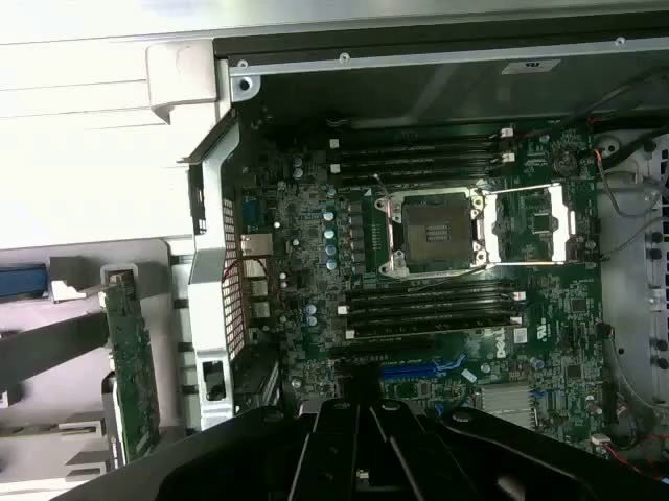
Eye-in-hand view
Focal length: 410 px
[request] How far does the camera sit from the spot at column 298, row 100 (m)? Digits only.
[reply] 0.266
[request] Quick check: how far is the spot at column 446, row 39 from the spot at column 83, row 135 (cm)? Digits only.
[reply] 32.4
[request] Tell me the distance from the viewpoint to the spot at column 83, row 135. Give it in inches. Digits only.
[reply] 14.4
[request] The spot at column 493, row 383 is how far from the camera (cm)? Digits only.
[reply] 35.7
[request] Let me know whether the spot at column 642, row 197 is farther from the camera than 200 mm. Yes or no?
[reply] yes
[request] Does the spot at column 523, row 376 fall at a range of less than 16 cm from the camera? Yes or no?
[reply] no
